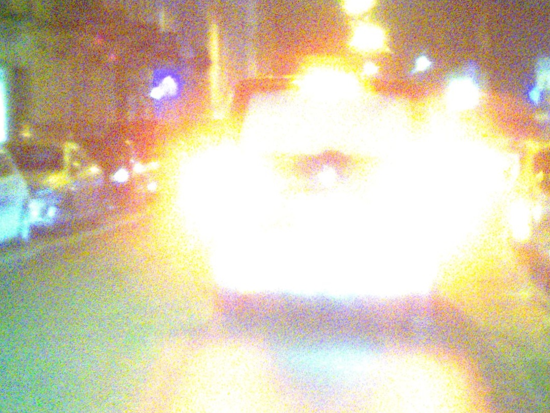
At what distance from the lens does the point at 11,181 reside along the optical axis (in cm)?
2226

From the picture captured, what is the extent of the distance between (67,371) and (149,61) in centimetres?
5517

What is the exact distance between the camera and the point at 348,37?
43.7 ft

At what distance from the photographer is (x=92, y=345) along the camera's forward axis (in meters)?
12.3

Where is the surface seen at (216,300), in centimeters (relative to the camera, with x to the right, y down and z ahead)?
(-45, 71, 1354)

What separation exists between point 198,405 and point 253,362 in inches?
73.7

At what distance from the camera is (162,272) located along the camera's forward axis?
18.0m

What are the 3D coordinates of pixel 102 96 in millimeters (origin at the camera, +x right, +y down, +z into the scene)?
(-5402, -3396, 55243)

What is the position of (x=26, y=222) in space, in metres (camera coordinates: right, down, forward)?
(-3.25, 0.20, 23.14)

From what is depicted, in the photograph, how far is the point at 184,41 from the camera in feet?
254

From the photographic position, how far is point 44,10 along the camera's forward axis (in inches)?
1691

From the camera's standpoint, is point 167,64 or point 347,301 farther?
point 167,64

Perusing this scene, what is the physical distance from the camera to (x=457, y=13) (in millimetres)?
63451

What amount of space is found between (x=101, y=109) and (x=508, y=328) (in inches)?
1661

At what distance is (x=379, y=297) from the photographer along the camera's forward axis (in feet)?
43.8

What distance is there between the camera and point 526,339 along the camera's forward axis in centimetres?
1316

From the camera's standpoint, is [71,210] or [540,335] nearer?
[540,335]

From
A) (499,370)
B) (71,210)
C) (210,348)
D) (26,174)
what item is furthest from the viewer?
(71,210)

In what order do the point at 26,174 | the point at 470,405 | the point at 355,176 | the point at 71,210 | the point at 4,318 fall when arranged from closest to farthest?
1. the point at 470,405
2. the point at 355,176
3. the point at 4,318
4. the point at 26,174
5. the point at 71,210

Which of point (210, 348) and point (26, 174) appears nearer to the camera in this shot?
point (210, 348)

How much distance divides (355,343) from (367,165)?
1455mm

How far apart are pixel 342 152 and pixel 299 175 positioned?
1.20 feet

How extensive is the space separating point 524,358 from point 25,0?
3200 cm
